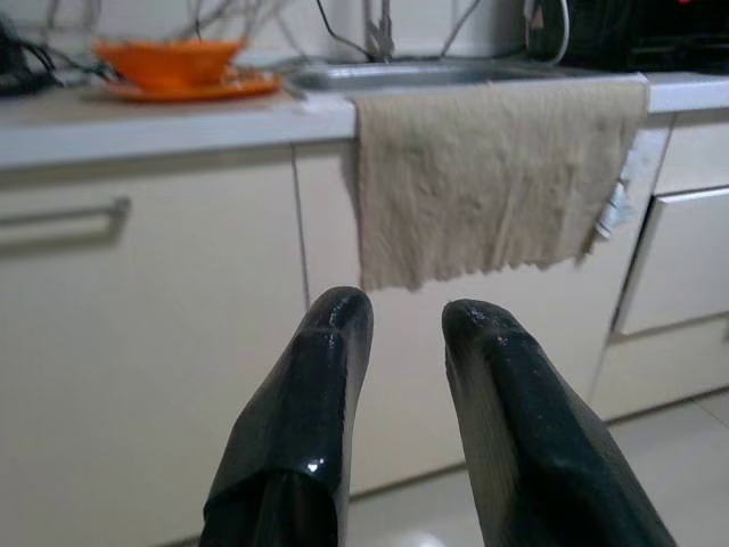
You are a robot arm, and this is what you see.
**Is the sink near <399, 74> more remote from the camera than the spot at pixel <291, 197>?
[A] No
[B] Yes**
[B]

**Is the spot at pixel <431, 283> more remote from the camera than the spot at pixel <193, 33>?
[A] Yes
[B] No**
[B]

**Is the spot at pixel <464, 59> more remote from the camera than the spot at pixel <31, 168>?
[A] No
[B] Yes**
[B]

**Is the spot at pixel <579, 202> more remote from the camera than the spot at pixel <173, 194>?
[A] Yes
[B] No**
[A]

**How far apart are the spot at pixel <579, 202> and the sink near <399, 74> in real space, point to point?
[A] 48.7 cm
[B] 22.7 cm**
[A]

